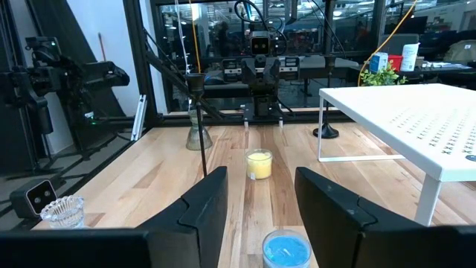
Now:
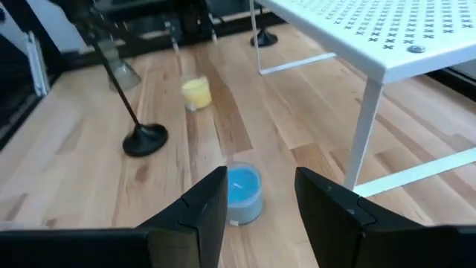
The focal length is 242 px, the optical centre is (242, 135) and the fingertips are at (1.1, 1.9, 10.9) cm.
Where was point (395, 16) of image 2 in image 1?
[456, 131]
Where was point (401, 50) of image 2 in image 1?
[459, 156]
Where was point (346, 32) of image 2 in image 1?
[407, 135]
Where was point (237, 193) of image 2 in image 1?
[286, 259]
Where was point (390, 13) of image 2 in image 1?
[449, 127]
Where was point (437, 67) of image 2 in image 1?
out of view
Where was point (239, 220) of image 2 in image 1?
out of view
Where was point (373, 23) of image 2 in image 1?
[433, 132]
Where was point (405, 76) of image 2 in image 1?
[462, 179]
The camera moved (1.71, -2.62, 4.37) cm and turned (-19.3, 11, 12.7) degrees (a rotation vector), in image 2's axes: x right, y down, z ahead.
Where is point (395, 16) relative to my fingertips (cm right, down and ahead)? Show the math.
In image 1: (456, 131)
Lens distortion: small, but there's too little parallax to triangulate reliably
Depth by eye ≈ 20.9 cm
Right of the camera ≈ 13.4 cm
Down from the camera ≈ -10.4 cm
Offset = (right, down, depth) − fingertips = (13.4, -10.4, 20.9) − (1.1, 1.9, 10.9) = (12.3, -12.3, 10.0) cm
If I closed now, would that point be between the fingertips? no
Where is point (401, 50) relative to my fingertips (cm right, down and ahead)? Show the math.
In image 1: (459, 156)
Lens distortion: small, but there's too little parallax to triangulate reliably
Depth by eye ≈ 16.1 cm
Right of the camera = (x − centre x) × depth / focal length = (401 − 242) × 16.1 / 242 = 10.6 cm
Down from the camera = (y − centre y) × depth / focal length = (50 − 135) × 16.1 / 242 = -5.7 cm
Offset = (right, down, depth) − fingertips = (10.6, -5.7, 16.1) − (1.1, 1.9, 10.9) = (9.5, -7.6, 5.2) cm
If I closed now, would that point be between the fingertips? no
